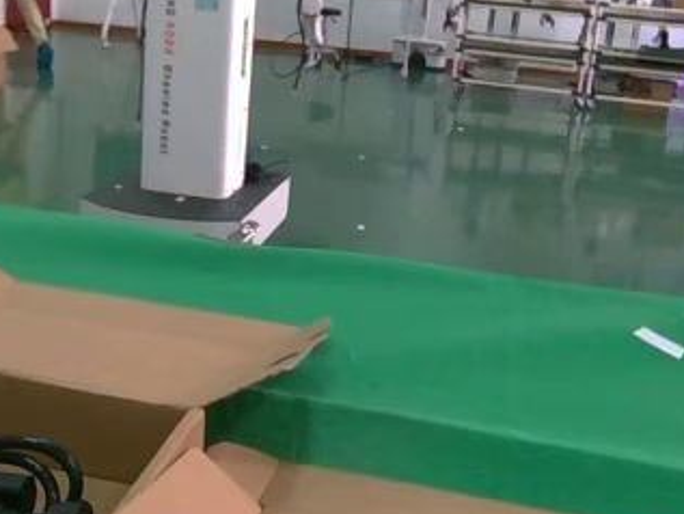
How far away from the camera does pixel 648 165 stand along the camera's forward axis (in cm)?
454.0

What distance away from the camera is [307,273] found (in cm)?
76.5

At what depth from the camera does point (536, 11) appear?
18.987 ft

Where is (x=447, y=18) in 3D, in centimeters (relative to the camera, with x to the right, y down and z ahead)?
(76.3, -172.7, 601.7)

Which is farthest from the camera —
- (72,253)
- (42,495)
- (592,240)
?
(592,240)

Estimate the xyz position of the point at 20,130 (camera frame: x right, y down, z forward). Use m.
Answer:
(-1.670, -0.657, 4.331)

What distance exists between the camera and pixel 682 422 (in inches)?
22.00

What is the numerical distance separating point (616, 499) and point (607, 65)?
569.8 centimetres

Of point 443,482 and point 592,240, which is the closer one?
point 443,482

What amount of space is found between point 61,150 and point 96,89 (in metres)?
1.399

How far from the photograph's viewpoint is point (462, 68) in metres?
6.016

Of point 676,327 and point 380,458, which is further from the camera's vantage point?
point 676,327

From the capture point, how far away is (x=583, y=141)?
16.079 ft

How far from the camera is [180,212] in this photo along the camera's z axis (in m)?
2.509

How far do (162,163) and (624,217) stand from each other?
2.079 meters

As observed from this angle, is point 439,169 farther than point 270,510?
Yes

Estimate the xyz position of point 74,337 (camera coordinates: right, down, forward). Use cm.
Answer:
(-18.6, 5.6, 59.2)

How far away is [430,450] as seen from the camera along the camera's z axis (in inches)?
19.92

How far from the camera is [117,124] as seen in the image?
181.43 inches

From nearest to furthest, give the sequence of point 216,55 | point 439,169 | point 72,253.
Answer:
1. point 72,253
2. point 216,55
3. point 439,169

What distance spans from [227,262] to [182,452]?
380 millimetres

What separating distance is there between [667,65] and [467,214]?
2.906m

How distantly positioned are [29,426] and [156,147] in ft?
7.289
